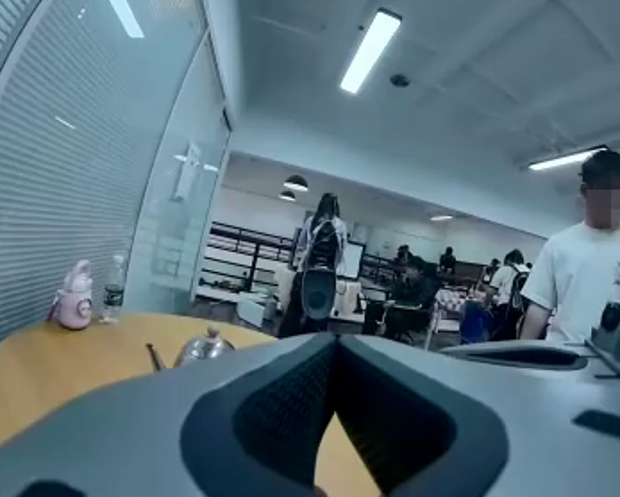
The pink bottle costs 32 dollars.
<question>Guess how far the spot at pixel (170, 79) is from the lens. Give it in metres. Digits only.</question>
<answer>1.26</answer>
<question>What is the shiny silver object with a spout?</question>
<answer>It is a metal kettle or teapot.</answer>
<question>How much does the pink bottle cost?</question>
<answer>The pink bottle costs 32 dollars.</answer>
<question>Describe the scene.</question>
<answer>This is an indoor workspace with a wooden table in front, beside a glass partition with blinds. Several people stand or sit further back, and a person in a white T-shirt is on the right. Long ceiling lights brighten the room, and gripper jaws fill the bottom of the view.</answer>
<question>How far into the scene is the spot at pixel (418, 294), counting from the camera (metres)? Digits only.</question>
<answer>2.85</answer>
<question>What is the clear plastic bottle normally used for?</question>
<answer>It is normally used for holding water or another drink.</answer>
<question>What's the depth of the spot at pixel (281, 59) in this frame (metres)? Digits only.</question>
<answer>3.29</answer>
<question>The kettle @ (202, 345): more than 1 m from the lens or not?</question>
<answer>No</answer>
